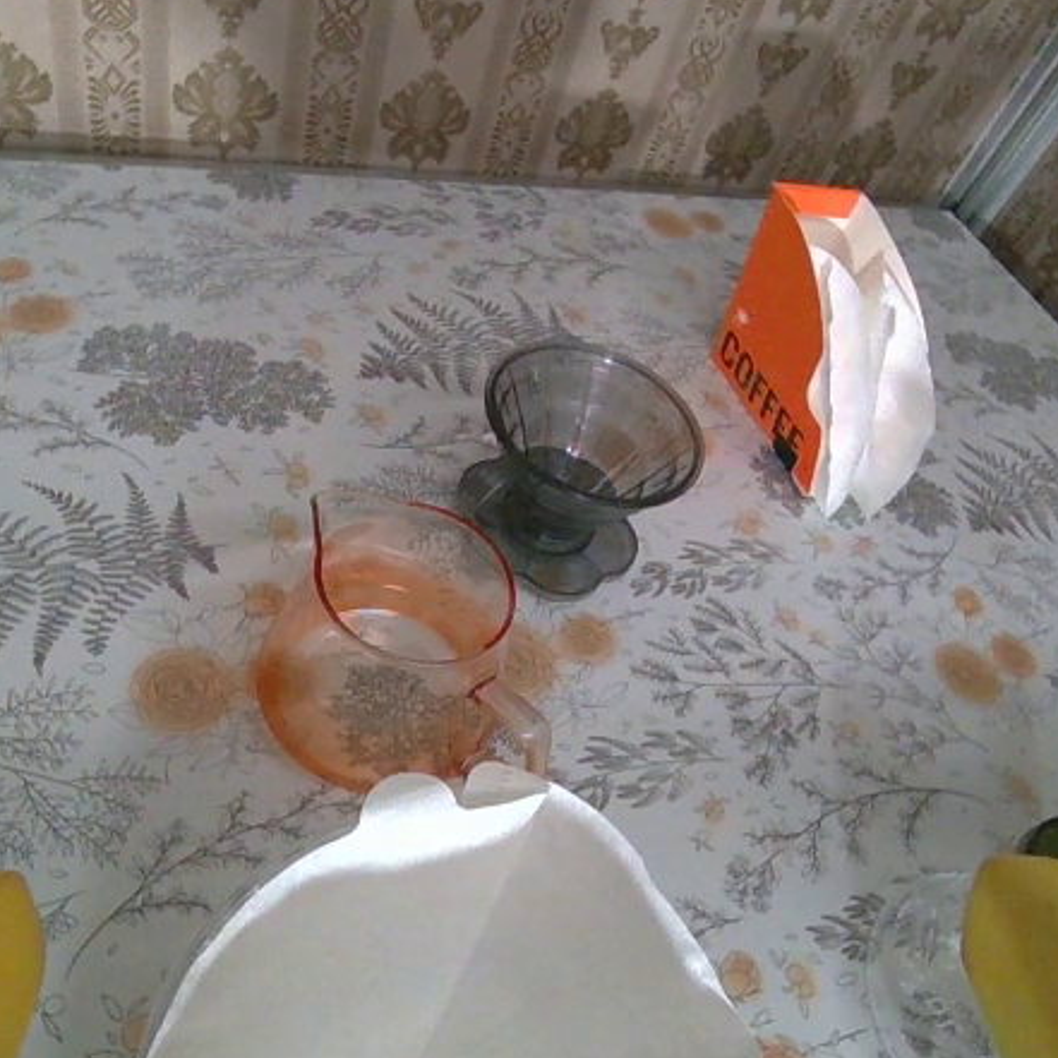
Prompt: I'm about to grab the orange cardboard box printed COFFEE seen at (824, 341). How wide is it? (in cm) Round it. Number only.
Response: 12

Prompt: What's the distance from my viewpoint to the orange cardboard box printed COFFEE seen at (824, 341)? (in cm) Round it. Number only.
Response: 51

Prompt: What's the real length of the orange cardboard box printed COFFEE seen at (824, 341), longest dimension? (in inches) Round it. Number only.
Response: 7

